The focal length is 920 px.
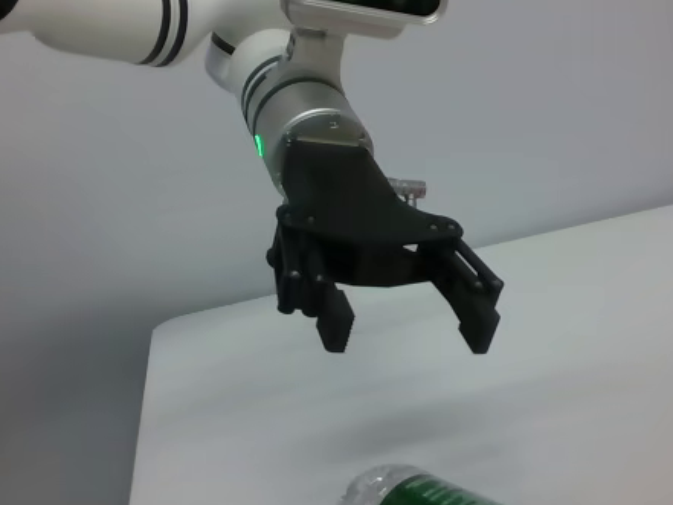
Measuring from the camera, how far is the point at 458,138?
3.024 ft

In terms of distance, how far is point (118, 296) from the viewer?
89.0cm

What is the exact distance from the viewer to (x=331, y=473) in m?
0.563

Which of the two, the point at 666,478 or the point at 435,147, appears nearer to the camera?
the point at 666,478

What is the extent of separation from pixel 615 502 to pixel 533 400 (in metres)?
0.130

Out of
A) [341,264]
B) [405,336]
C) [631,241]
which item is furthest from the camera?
[631,241]

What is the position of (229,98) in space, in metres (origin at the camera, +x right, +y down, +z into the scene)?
(-0.099, -0.143, 0.859)

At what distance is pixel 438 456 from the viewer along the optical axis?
1.833ft

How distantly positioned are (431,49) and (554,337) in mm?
338

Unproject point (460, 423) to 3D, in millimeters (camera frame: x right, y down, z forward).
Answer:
(79, 110, 594)

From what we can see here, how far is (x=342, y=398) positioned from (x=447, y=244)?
23.5cm

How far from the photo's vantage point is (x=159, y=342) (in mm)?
846

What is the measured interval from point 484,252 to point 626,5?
0.937 feet

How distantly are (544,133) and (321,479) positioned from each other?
509 mm

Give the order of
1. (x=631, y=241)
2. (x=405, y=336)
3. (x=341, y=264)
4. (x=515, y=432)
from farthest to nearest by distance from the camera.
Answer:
(x=631, y=241) > (x=405, y=336) > (x=515, y=432) > (x=341, y=264)

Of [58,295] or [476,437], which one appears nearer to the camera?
[476,437]

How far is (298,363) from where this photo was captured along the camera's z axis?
2.413 ft

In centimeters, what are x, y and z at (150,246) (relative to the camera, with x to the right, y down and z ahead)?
(-17.7, -0.6, 88.3)

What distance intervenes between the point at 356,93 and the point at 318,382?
0.320 metres

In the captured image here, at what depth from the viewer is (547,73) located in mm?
922

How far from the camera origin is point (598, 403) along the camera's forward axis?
0.585 metres

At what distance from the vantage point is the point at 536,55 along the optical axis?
915 mm

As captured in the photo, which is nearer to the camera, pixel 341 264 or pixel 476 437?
pixel 341 264
